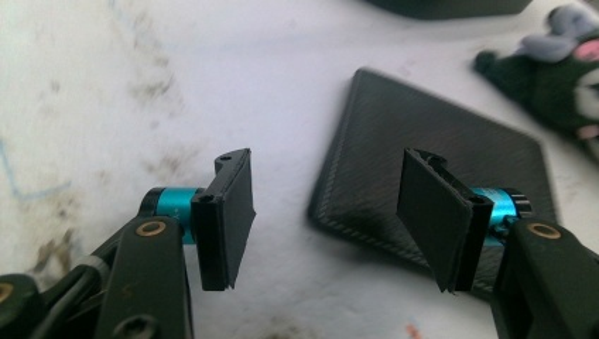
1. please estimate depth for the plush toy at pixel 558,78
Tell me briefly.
194 millimeters or so.
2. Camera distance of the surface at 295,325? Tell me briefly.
Close to 99 millimeters.
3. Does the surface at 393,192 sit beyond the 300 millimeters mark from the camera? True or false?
false
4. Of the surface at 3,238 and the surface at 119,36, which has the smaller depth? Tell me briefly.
The surface at 3,238 is closest.
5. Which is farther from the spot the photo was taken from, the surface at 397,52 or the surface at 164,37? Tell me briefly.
The surface at 397,52, it's more distant.
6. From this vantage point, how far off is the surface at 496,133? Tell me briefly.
Depth: 180 millimeters.
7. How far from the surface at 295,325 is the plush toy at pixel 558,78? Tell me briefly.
It comes to 220 millimeters.
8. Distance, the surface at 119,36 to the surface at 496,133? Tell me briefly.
They're about 207 millimeters apart.
